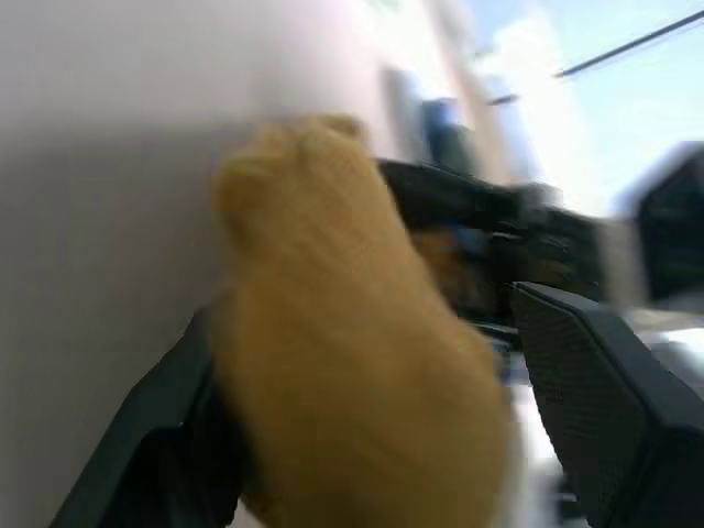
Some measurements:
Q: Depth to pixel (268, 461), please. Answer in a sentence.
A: The distance from the camera to pixel (268, 461) is 6.4 cm.
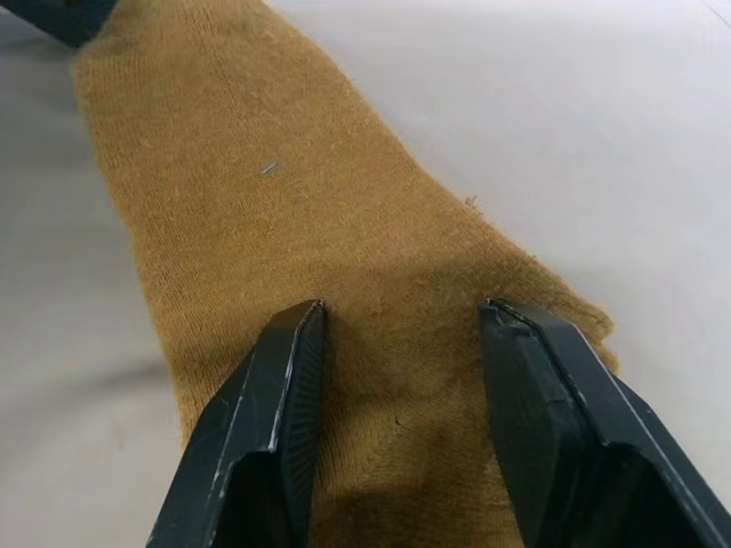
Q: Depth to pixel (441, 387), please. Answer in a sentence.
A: The distance from the camera to pixel (441, 387) is 9.2 cm.
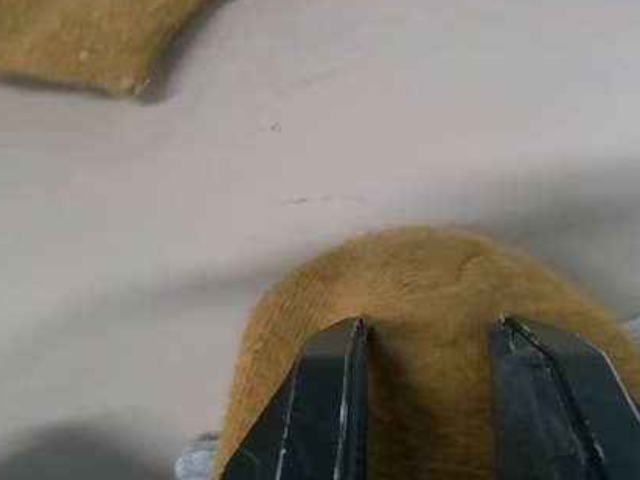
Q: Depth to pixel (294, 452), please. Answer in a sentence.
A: The distance from the camera to pixel (294, 452) is 6.4 cm.
